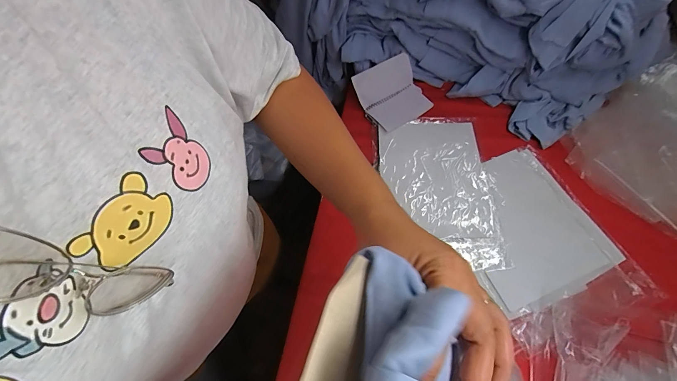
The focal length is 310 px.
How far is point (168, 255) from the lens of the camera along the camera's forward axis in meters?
0.230

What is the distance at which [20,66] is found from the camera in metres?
0.144

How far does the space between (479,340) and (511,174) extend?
50.7cm

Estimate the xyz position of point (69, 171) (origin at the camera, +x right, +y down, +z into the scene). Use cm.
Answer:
(-14.6, -1.0, 16.9)

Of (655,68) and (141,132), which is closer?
(141,132)

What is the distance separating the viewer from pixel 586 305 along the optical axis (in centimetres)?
51.8

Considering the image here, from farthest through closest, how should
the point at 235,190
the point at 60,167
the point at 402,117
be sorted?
1. the point at 402,117
2. the point at 235,190
3. the point at 60,167

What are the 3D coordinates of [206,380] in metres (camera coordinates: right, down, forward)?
(-0.387, 0.557, 0.912)

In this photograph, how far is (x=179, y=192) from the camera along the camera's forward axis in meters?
0.223

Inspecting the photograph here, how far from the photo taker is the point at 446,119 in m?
0.687

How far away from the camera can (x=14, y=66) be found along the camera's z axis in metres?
0.143

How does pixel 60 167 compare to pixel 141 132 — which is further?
pixel 141 132

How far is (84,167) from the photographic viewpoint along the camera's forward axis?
0.175 meters

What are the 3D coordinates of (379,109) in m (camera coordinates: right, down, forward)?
(0.090, -0.177, 0.680)

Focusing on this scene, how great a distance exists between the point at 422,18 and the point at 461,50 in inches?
4.52

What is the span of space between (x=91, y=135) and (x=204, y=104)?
0.272 feet

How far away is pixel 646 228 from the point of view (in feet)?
1.903

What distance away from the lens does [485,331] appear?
8.18 inches

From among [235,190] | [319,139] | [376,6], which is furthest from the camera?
[376,6]

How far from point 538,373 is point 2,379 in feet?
1.967

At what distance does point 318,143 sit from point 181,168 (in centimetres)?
14.5

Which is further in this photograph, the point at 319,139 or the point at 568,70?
the point at 568,70

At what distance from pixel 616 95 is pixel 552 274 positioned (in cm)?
46.4
